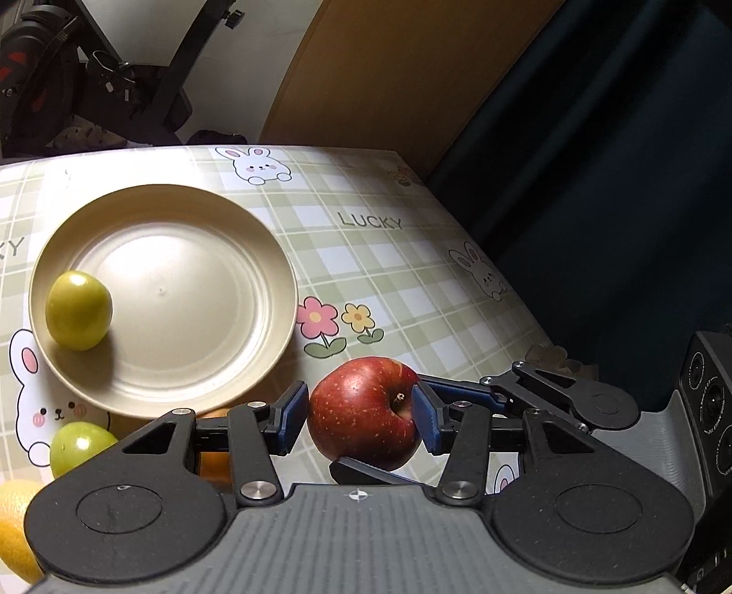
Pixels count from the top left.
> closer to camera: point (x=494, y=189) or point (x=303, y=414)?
Point (x=303, y=414).
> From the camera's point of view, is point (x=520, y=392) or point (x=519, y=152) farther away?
Point (x=519, y=152).
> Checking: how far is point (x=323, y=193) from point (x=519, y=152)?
34.1 cm.
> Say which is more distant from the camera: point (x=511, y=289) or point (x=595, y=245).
Point (x=511, y=289).
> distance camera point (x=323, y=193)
38.0 cm.
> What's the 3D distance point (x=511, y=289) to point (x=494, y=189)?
18.5 cm.
